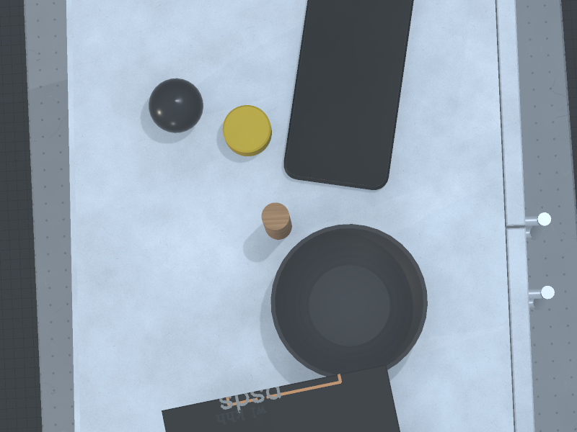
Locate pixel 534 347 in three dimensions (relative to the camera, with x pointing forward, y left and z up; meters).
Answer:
(2.209, -0.231, -0.124)

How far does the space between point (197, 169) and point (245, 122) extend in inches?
2.04

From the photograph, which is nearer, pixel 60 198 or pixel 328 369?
pixel 328 369

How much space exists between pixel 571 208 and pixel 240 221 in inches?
23.28

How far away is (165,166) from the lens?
1.724 m

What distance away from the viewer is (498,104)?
1721mm

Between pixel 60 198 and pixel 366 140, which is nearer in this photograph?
pixel 366 140

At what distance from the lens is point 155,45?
1736 millimetres

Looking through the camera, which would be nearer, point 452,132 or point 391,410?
point 391,410

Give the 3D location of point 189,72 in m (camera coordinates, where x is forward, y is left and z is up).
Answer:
(1.732, 0.073, 0.106)

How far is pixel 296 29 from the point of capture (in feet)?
5.687

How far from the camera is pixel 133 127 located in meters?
1.728

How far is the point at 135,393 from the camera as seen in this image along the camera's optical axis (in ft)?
5.589

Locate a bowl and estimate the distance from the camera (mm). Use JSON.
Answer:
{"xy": [348, 300], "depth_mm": 1703}

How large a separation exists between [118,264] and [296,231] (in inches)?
5.18

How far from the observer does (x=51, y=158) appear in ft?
7.374

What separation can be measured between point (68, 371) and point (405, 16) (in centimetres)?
64.8

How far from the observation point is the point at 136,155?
67.93 inches
